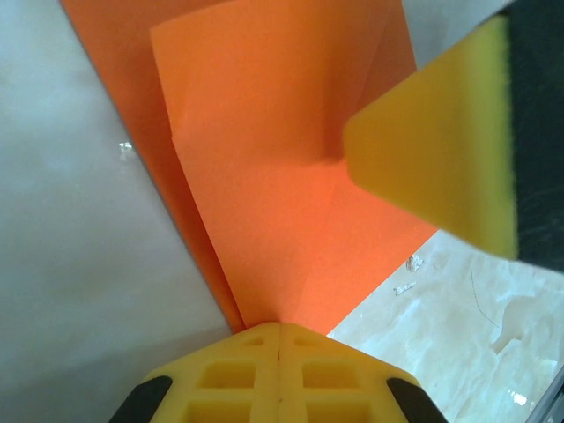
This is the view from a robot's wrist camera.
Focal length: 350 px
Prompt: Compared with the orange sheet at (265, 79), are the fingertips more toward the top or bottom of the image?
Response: Bottom.

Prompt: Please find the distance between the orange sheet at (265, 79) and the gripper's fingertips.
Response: 0.068m.

